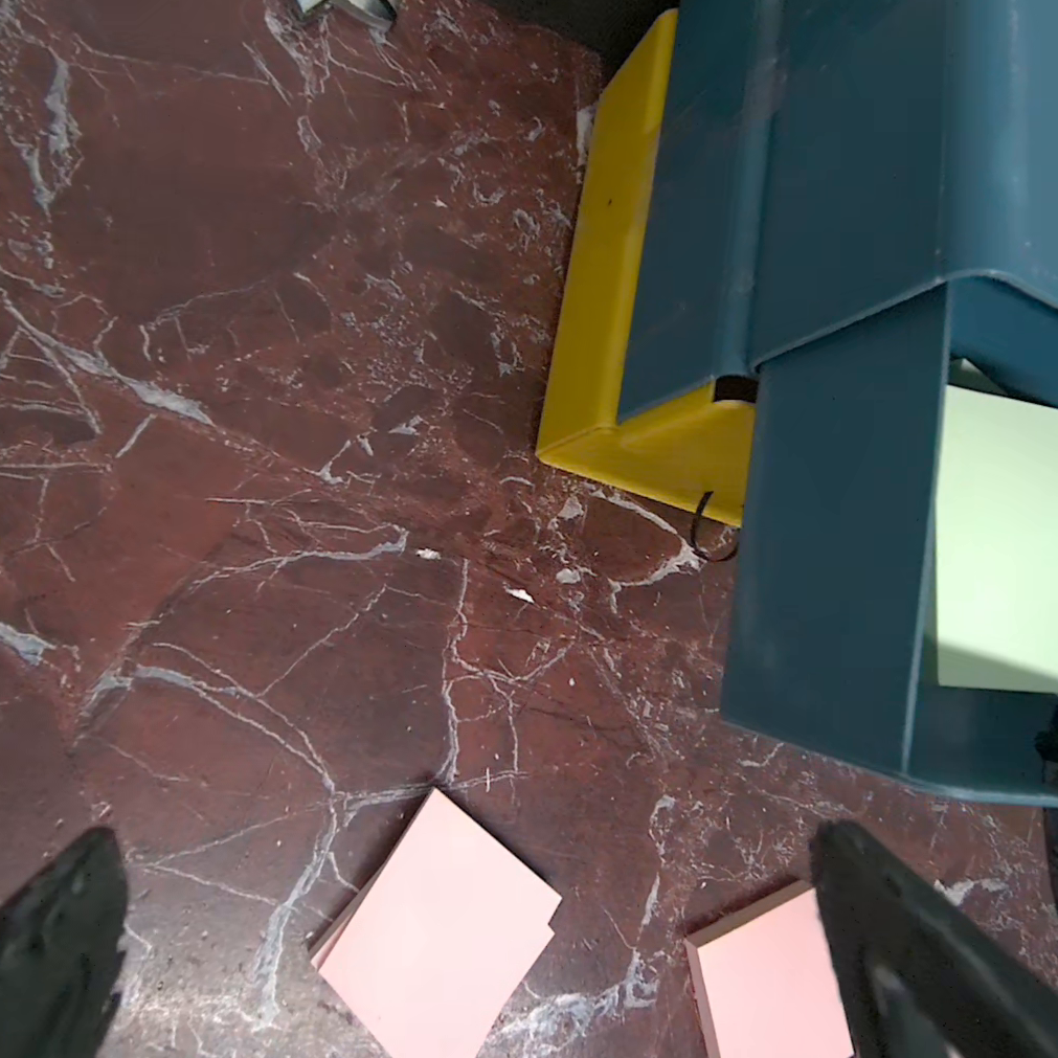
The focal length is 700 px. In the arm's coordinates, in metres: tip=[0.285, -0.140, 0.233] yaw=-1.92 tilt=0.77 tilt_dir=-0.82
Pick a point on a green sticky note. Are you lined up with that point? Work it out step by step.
Green sticky note: pixel (1033, 503)
Spot straight below the gripper: (262, 688)
Offset right in the picture ≈ 0.188 m
Offset up in the picture ≈ 0.057 m
Picture right, in the arm's axes = (cos(yaw), sin(yaw)) = (cos(-1.92), sin(-1.92)) = (-0.342, -0.940)
Picture up, in the arm's axes = (-sin(yaw), cos(yaw)) = (0.940, -0.342)
Move = offset right · picture right + offset up · picture up = 0.188 · (-0.342, -0.940) + 0.057 · (0.940, -0.342) = (-0.011, -0.196) m
Target = tip + move = (0.285, -0.140) + (-0.011, -0.196) = (0.274, -0.336) m
Length of the move = √((-0.011)² + (-0.196)²) = 0.196 m
Lined up (within 0.02 m)? 0.196 ≥ 0.02, so no
